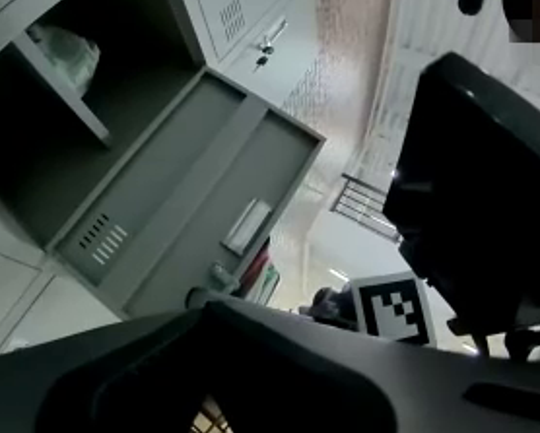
<question>Of the spot at (x=204, y=148) and the marker cube at (x=393, y=309), which sits deeper in the scene? Answer in JSON.</question>
<answer>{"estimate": "spot at (x=204, y=148)"}</answer>
<question>Does the camera see the spot at (x=257, y=121) at a greater distance than the spot at (x=123, y=292)? Answer in JSON.</question>
<answer>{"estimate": true}</answer>
<question>How far does the spot at (x=375, y=28) lie from the point of view of this shot, in mm? Answer in JSON.</question>
<answer>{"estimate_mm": 3090}</answer>
<question>Which is closest to the camera between the spot at (x=276, y=35) and the spot at (x=166, y=292)? Answer in JSON.</question>
<answer>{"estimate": "spot at (x=166, y=292)"}</answer>
<question>Tell me the distance from the camera to the spot at (x=282, y=43). Give it in mm. Answer in JSON.</question>
<answer>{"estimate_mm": 680}</answer>
<question>Give me the direct distance from the spot at (x=282, y=43) to the marker cube at (x=393, y=309). Give it in mm. Answer in JSON.</question>
<answer>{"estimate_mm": 687}</answer>
<question>The spot at (x=257, y=121) to the spot at (x=123, y=292), how far, in mm? Answer in JSON.</question>
<answer>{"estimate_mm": 346}</answer>
